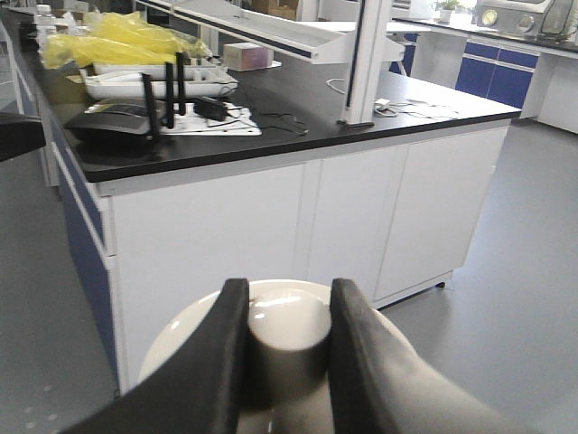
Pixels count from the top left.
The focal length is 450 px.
Tell me which of pixel <138, 363> and pixel <243, 283> is more distant from the lens.
Pixel <138, 363>.
Pixel <546, 408> or pixel <21, 223>, farther from camera?
Pixel <21, 223>.
How far off is pixel <96, 71> from whoever took this picture? A rough figure will do.
Approx. 142 cm.
Please compare pixel <383, 388> and pixel <4, 137> and say which is nearer to the camera.
Pixel <383, 388>.
how far away is pixel <4, 137> from pixel <546, 408>
A rough figure will do.
Approx. 165 cm.
